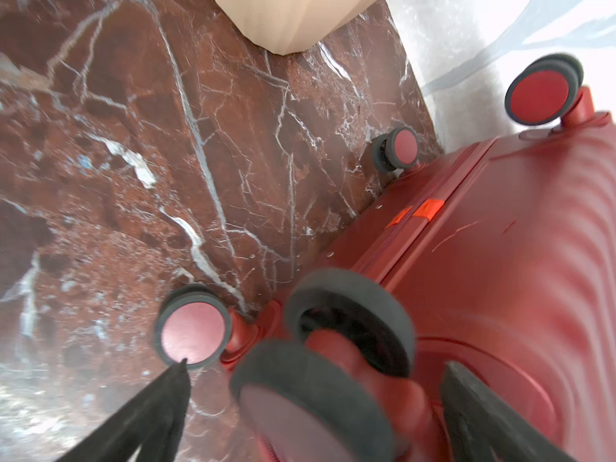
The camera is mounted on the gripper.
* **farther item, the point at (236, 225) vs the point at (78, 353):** the point at (236, 225)
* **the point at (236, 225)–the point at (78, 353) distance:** 15.4 cm
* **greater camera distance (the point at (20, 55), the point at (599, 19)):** the point at (599, 19)
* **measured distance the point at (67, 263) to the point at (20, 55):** 14.4 cm
